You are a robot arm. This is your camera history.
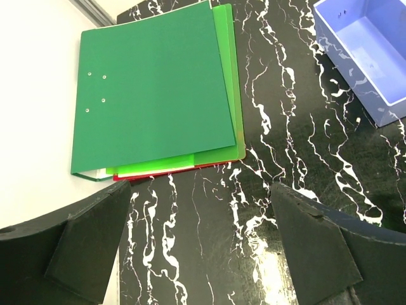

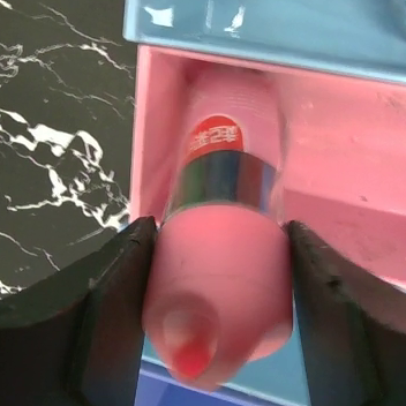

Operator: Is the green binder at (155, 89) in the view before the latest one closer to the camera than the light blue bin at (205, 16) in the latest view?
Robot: no
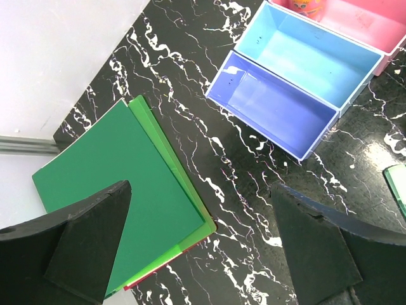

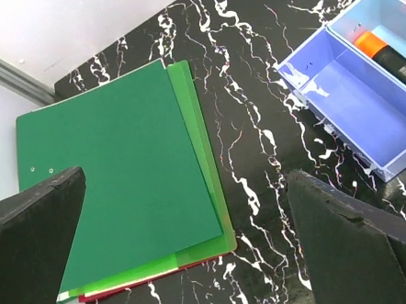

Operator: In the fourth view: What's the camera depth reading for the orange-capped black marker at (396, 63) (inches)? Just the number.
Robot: 16.6
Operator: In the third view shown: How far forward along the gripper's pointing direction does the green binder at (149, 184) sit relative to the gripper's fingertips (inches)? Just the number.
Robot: 7.2
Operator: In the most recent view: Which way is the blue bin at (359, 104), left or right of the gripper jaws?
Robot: right
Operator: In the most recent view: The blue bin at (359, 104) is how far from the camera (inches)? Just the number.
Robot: 17.3
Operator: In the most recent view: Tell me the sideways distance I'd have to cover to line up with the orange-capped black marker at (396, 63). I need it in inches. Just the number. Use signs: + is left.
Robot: -9.6
